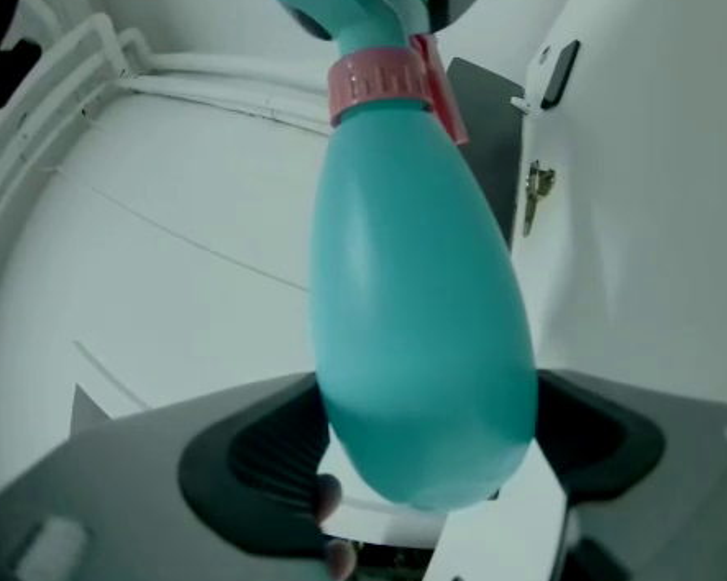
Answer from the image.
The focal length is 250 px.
- the bottle seen at (417, 309) vs the point at (481, 150) nearer: The bottle seen at (417, 309)
- dist the point at (608, 233) to the bottle seen at (417, 309): 0.28 m
- the point at (248, 125) ↔ the point at (196, 248) distance: 0.48 m
